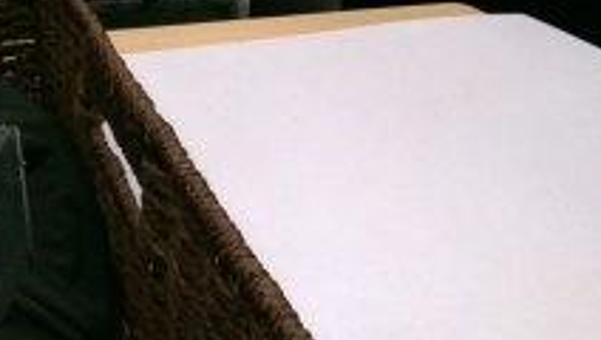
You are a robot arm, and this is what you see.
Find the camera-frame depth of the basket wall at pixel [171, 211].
18.9 centimeters
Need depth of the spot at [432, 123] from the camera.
48.5 centimeters
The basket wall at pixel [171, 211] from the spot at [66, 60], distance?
16.4 centimeters
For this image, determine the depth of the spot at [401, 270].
33.9 centimeters
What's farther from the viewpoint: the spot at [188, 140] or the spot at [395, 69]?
the spot at [395, 69]
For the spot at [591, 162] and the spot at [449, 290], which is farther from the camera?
the spot at [591, 162]
